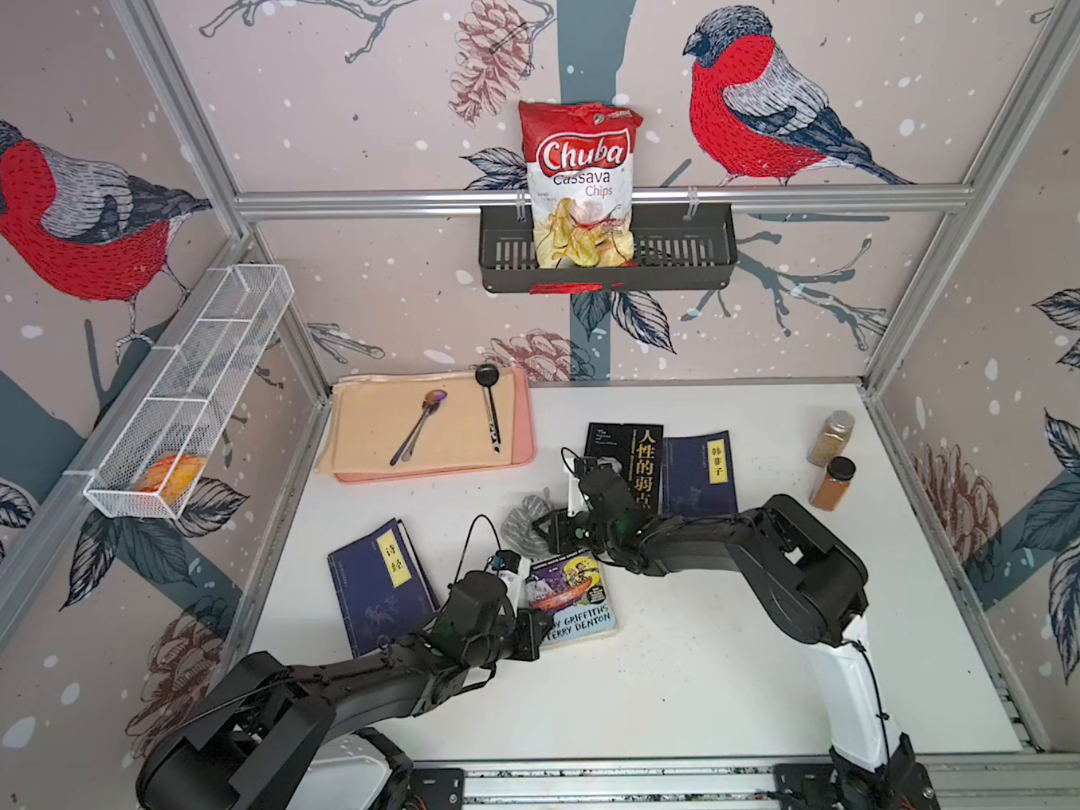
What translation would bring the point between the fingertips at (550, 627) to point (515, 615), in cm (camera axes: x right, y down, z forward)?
-4.5, -4.5, -8.5
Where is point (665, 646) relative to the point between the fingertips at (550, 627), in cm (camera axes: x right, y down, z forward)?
17.6, 3.0, 0.3
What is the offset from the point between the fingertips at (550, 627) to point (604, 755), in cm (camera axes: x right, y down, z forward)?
7.7, 14.4, -9.2
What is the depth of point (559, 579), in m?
0.929
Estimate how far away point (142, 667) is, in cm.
77.0
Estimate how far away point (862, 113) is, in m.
0.882
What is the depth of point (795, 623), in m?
0.560
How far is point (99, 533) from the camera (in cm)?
70.3
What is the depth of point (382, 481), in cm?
108.4
